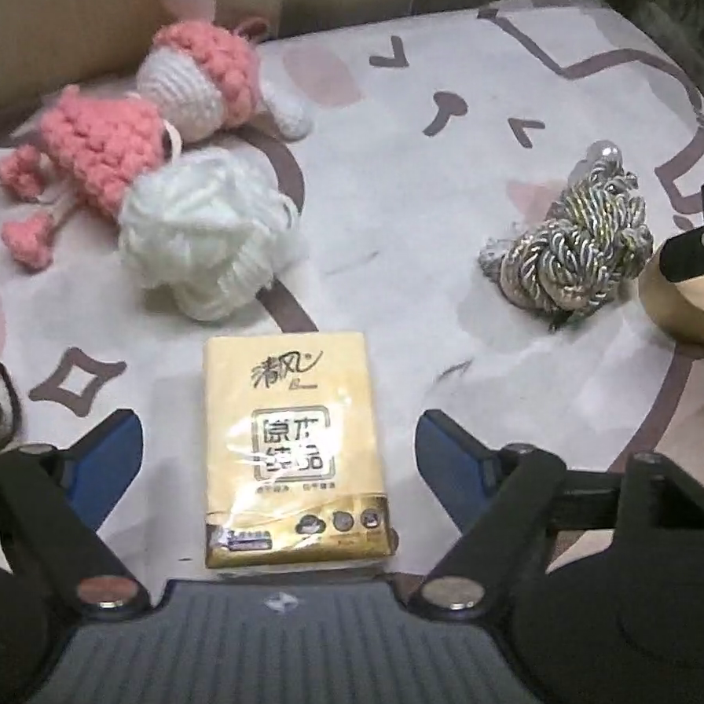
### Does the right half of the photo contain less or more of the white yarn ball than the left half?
less

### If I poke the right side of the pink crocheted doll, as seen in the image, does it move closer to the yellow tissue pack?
no

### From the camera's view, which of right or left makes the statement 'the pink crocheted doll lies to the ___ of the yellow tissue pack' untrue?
right

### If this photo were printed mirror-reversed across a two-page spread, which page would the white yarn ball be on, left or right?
right

